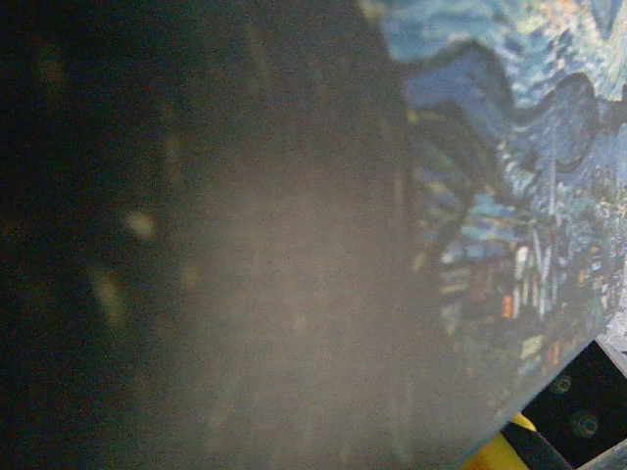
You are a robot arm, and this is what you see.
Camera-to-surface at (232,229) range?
3.2 centimetres
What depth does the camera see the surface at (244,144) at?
3.3 centimetres
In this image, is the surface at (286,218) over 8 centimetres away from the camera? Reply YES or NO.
NO
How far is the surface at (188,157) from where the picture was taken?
3.0 centimetres
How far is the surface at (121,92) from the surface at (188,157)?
0.6 centimetres
